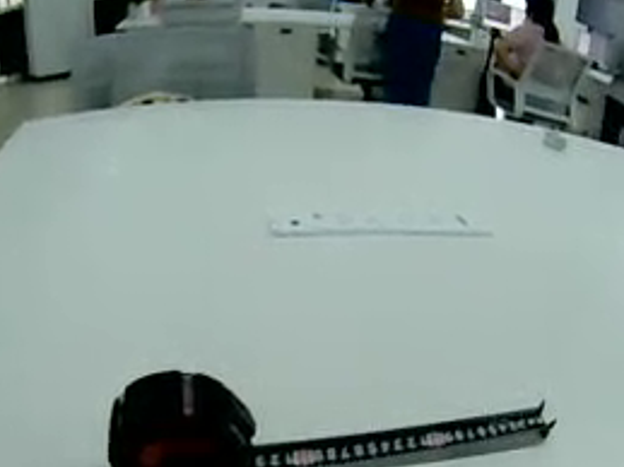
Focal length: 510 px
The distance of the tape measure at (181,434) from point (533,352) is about 0.348 m.
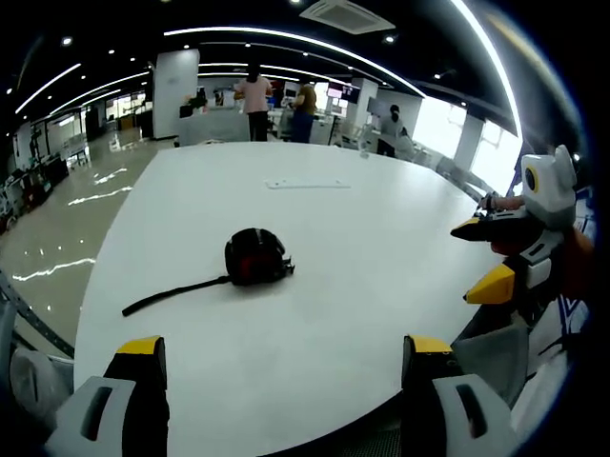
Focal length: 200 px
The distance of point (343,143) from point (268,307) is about 3.275 m.
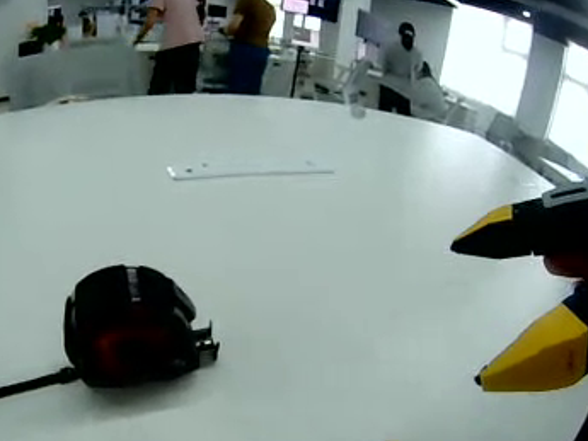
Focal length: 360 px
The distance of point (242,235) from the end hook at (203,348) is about 0.179 m.
